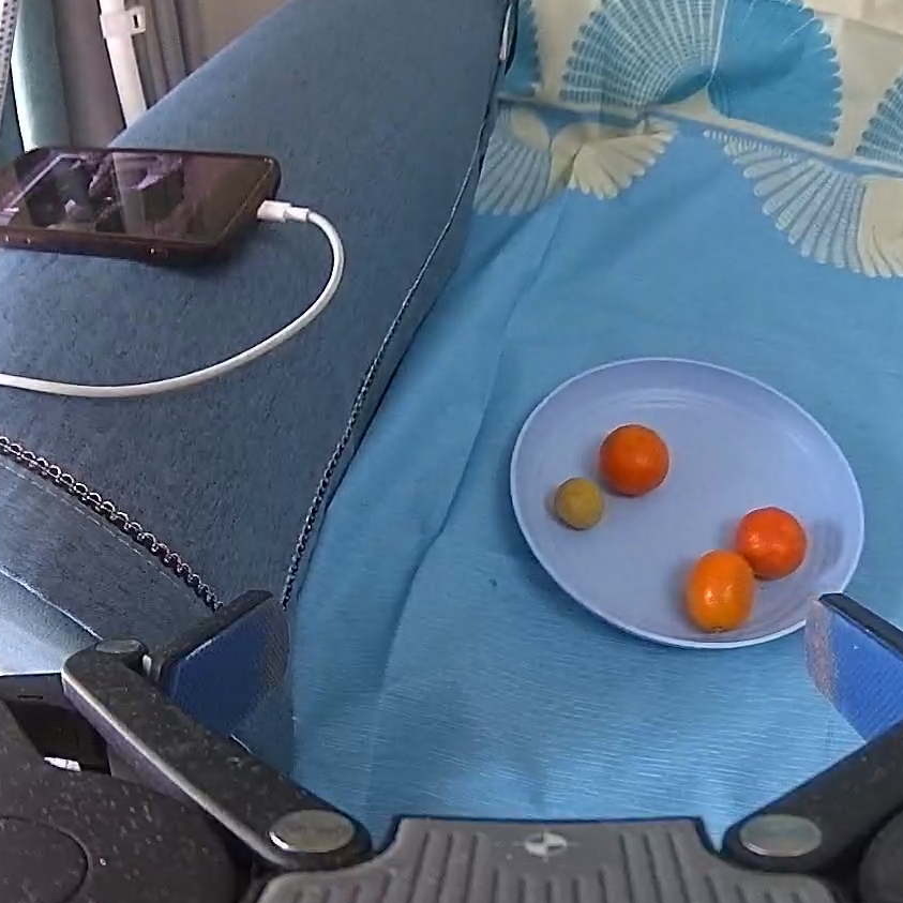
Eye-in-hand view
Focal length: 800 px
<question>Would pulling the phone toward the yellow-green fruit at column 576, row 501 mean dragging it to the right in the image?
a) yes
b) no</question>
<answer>a) yes</answer>
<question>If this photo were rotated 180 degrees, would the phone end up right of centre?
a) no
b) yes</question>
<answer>b) yes</answer>
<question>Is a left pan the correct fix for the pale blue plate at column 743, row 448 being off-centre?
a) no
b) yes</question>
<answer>a) no</answer>
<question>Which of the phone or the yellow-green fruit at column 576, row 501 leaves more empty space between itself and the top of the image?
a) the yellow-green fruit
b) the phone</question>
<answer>a) the yellow-green fruit</answer>
